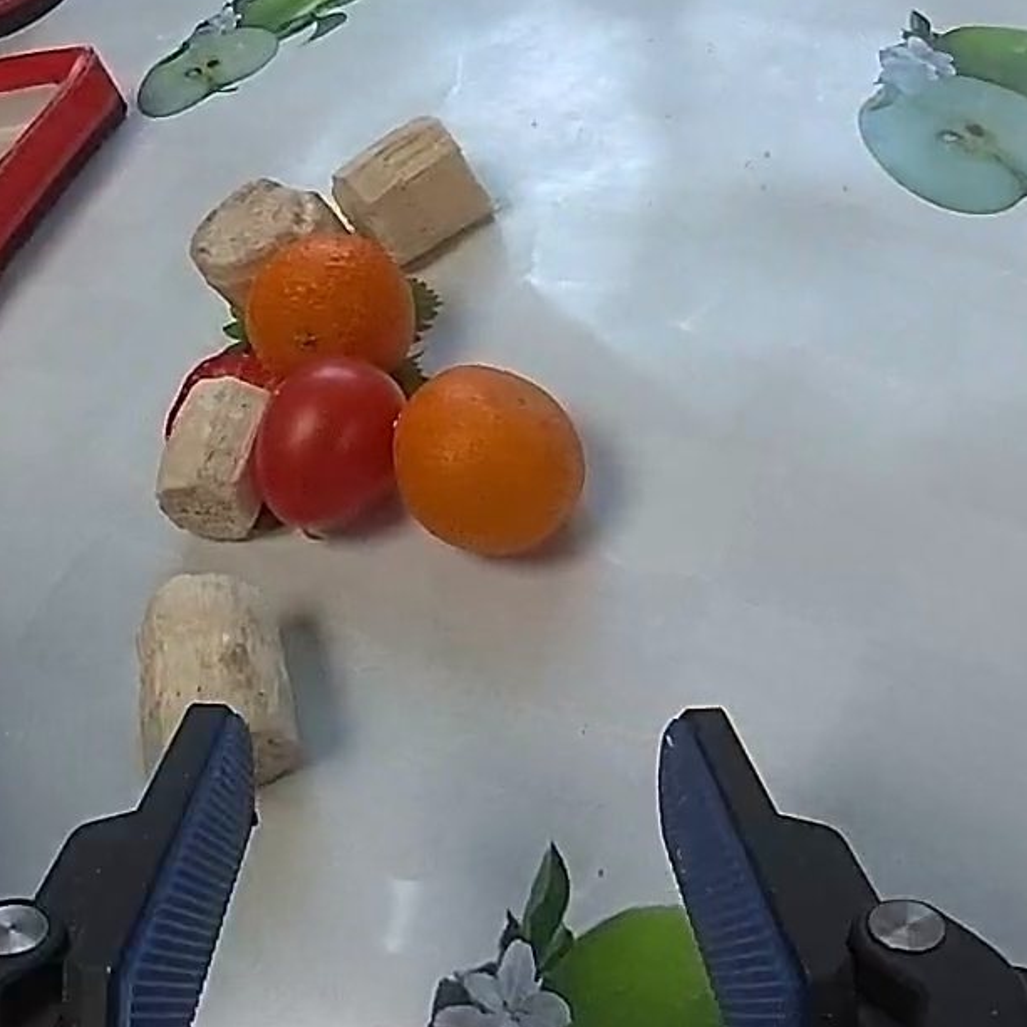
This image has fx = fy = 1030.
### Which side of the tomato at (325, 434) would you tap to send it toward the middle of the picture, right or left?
left

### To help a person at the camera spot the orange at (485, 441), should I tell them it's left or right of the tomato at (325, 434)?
right

